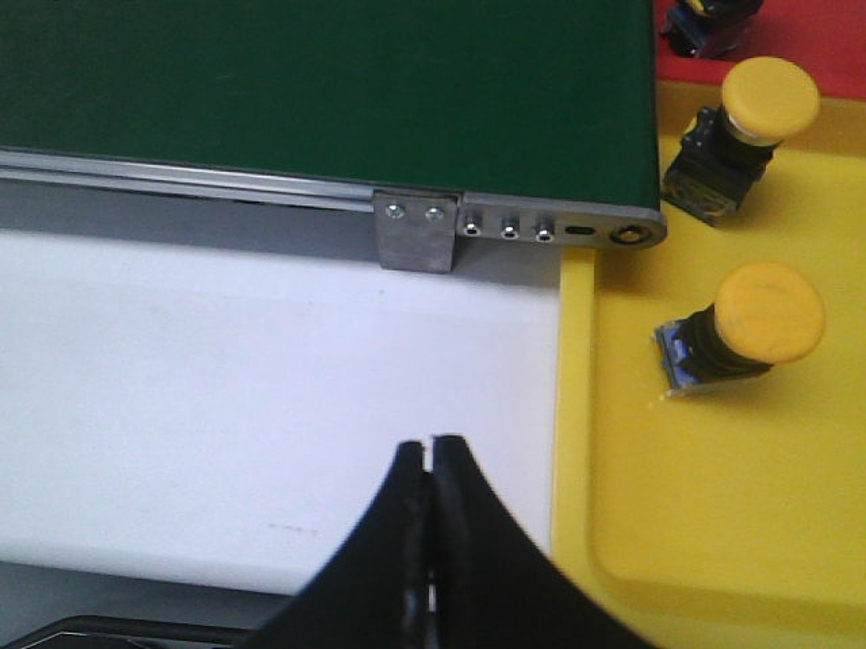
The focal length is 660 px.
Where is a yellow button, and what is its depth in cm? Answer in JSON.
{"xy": [771, 318], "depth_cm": 23.2}
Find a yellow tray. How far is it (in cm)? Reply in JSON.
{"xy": [711, 510], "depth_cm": 28.1}
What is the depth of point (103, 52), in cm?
27.1
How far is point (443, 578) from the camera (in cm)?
9.1
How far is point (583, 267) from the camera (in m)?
0.289
